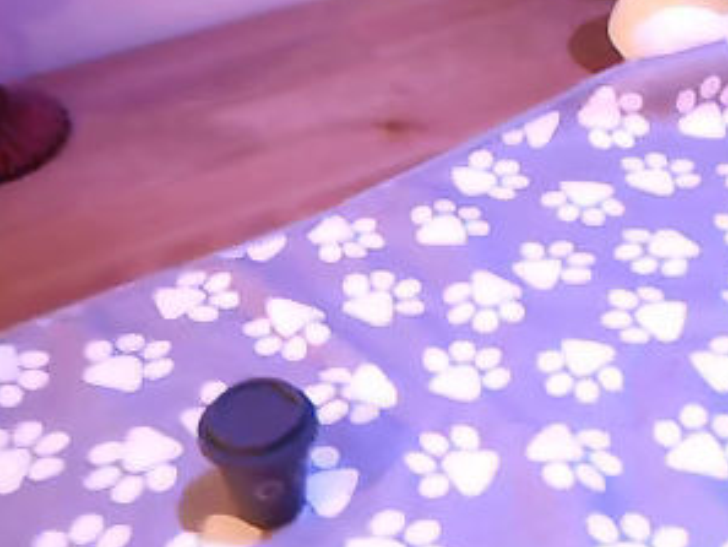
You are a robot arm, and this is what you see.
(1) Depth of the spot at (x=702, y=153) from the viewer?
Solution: Approximately 0.500 m.
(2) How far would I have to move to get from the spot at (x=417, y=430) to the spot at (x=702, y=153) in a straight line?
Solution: Approximately 0.213 m.
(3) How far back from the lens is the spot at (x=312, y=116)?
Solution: Approximately 0.555 m.
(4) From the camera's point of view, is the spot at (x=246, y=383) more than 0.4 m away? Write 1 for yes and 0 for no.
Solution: 0
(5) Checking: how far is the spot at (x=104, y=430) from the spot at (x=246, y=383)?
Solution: Approximately 0.075 m.
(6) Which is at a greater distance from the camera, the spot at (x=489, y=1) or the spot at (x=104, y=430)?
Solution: The spot at (x=489, y=1).
